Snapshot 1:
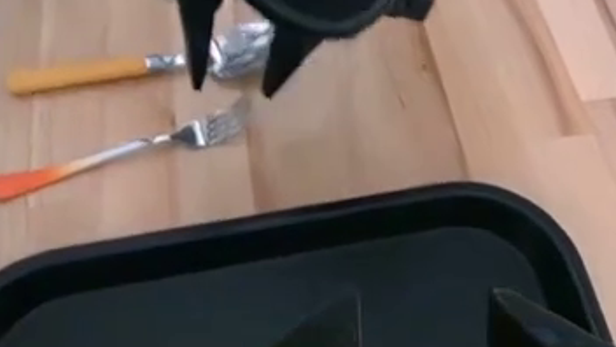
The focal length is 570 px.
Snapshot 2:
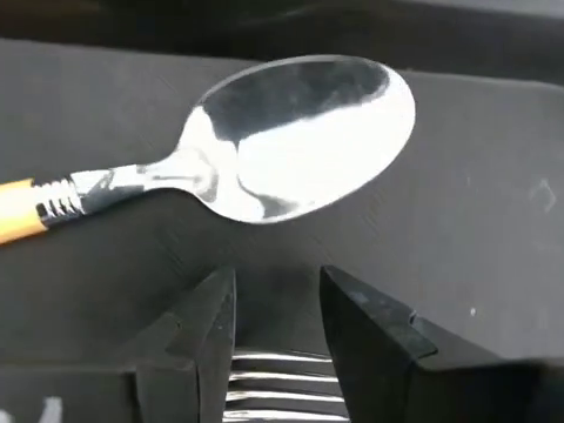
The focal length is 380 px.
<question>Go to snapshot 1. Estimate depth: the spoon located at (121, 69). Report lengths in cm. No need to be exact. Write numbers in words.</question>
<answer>Forty-one centimetres</answer>
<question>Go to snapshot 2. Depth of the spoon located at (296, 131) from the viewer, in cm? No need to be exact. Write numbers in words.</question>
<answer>Eleven centimetres</answer>
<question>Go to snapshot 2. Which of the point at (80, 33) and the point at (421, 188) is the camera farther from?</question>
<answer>The point at (421, 188)</answer>
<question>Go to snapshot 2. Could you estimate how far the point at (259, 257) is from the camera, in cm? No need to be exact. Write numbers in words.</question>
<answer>Eleven centimetres</answer>
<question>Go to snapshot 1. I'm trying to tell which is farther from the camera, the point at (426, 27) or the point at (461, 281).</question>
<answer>The point at (426, 27)</answer>
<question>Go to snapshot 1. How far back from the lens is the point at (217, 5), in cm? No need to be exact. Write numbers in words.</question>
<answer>Thirty centimetres</answer>
